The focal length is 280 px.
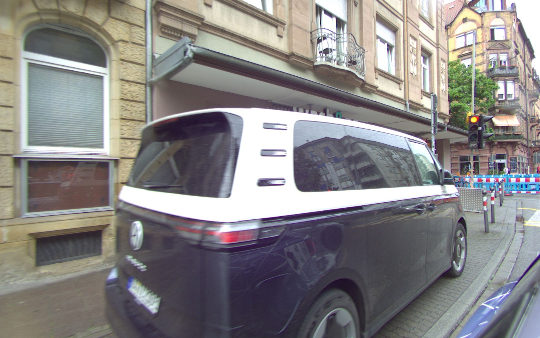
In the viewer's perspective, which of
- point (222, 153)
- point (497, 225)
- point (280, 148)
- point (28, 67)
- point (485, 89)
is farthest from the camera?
point (485, 89)

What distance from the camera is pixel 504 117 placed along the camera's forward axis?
3047 cm

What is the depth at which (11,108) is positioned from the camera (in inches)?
147

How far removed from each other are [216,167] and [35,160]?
3739 mm

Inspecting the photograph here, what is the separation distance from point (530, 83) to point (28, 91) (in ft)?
178

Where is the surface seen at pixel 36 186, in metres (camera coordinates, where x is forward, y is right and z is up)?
(3.93, -3.24, -0.28)

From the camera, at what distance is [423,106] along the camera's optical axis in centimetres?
1305

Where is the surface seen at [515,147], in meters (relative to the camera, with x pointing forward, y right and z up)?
(30.87, 27.52, 1.95)

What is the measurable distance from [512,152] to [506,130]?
239 centimetres

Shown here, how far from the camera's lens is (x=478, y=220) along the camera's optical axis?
755 cm

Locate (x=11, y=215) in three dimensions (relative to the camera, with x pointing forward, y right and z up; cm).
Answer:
(369, -336, -63)

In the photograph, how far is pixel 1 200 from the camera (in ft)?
11.9

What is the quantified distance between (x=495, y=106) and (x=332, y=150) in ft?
125

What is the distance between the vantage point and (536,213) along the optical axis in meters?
8.91

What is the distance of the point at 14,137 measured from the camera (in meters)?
3.76

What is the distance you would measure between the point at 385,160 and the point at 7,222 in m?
4.77

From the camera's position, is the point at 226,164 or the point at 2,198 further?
the point at 2,198

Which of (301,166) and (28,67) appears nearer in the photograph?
(301,166)

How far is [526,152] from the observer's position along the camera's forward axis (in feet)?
114

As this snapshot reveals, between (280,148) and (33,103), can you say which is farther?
(33,103)

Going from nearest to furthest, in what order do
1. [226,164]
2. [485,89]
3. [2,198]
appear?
[226,164]
[2,198]
[485,89]

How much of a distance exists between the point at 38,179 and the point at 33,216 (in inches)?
19.6

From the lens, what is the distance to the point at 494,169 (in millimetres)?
30672
